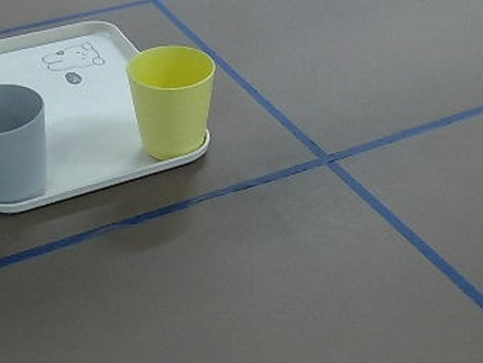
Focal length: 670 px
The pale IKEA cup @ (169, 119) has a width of 6.9 cm.
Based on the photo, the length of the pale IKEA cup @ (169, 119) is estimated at 9.8 cm.
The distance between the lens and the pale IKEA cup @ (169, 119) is 57.6 cm.
